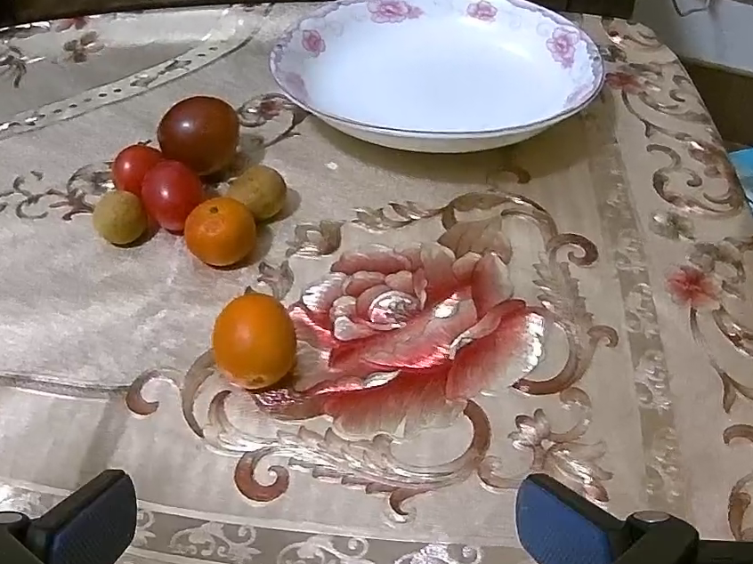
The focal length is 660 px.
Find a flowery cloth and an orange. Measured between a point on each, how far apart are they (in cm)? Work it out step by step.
Flowery cloth: at (619, 354), depth ≈ 23.7 cm
Orange: at (252, 338), depth ≈ 23.0 cm
Difference across the image ≈ 13.8 cm
Depth difference = 23.7 - 23.0 = 0.7 cm
Distance = sqrt(difference across the image^2 + depth difference^2) = sqrt(13.8^2 + 0.7^2) = 13.8 cm
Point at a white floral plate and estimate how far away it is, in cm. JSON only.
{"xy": [416, 69], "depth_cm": 37.2}
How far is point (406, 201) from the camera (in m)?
0.305
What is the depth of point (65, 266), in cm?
29.6
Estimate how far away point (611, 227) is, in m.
0.282
